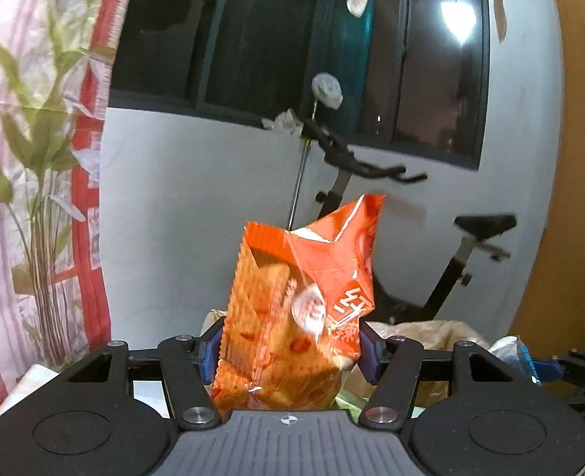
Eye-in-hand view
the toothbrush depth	No toothbrush in this image
line length the spot at pixel (263,242) to the crinkled orange foil snack bag at (305,309)	0.031 meters
real distance the spot at pixel (92,319) to the spot at pixel (496,368)	0.776 meters
